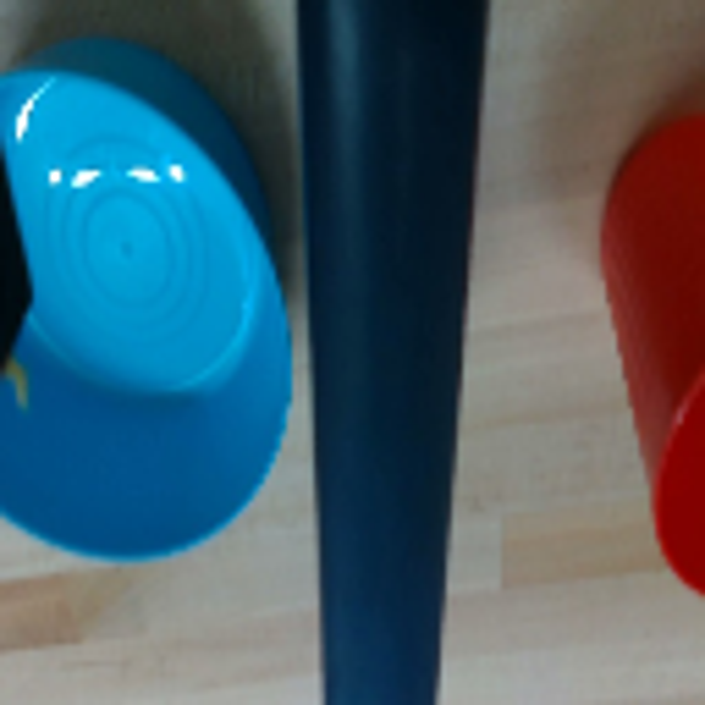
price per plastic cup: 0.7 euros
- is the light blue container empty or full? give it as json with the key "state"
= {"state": "empty"}
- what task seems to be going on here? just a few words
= maybe handling or sorting coloured cups
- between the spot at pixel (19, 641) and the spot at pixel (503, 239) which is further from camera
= spot at pixel (19, 641)
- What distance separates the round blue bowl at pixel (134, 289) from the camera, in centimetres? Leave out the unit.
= 23.2
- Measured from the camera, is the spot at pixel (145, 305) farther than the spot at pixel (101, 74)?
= Yes
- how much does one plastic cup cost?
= 0.7 euros
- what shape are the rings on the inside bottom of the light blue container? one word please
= round
